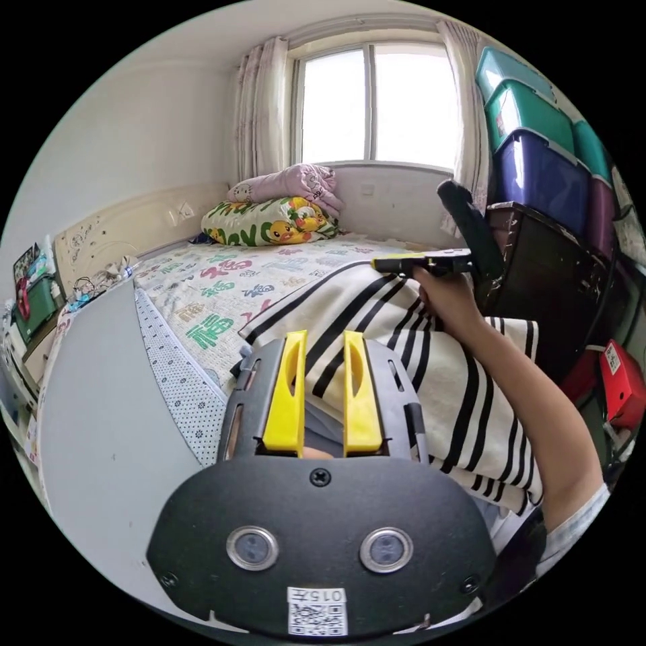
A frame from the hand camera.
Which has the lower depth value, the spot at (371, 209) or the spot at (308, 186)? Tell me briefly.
Closer: the spot at (308, 186)
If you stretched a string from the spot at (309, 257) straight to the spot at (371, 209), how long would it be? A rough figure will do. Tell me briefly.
That's roughly 98 cm.
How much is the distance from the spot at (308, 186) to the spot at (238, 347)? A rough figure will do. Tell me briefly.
approx 129 cm
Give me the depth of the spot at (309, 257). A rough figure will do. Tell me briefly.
I'd say 89 cm.
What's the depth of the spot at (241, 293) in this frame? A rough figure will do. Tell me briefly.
The camera is 57 cm from the spot at (241, 293).
